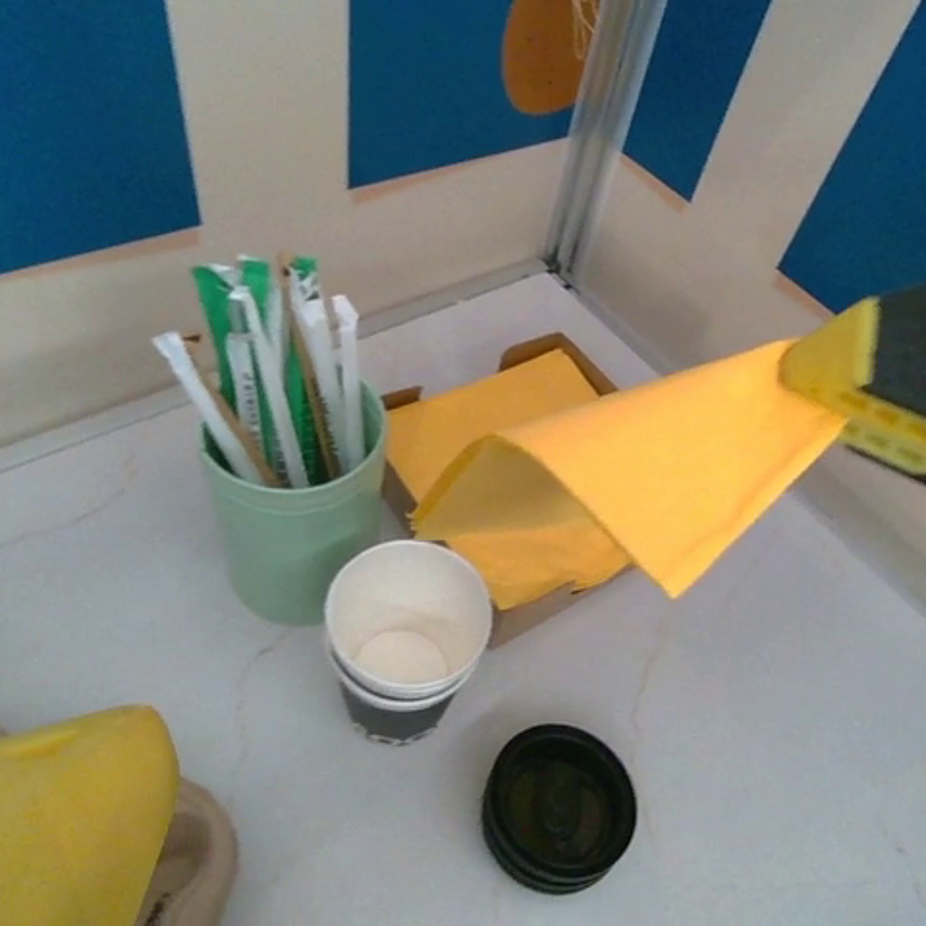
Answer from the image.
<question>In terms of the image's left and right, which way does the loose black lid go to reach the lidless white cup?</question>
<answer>Left</answer>
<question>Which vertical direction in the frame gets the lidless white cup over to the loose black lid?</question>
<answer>Down</answer>
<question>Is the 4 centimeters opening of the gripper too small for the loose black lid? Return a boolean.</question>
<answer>True</answer>
